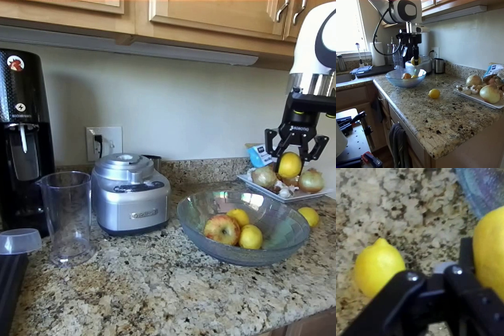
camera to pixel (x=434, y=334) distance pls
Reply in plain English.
In this image, the depth of pixel (x=434, y=334) is roughly 42.5 cm.
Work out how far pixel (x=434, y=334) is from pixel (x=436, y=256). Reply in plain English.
From pixel (x=434, y=334) to pixel (x=436, y=256) it is 12.4 cm.
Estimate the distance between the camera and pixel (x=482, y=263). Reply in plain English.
Pixel (x=482, y=263) has a depth from the camera of 13.1 cm.
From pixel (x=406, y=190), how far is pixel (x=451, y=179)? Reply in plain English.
Taking depth into account, pixel (x=406, y=190) and pixel (x=451, y=179) are 5.4 cm apart.
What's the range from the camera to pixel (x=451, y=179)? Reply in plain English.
Pixel (x=451, y=179) appears at a camera distance of 33.2 cm.
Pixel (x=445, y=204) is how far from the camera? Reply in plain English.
The depth of pixel (x=445, y=204) is 34.5 cm.
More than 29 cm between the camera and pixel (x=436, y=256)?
yes
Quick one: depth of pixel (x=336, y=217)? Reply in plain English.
The photo places pixel (x=336, y=217) at a depth of 36.3 cm.
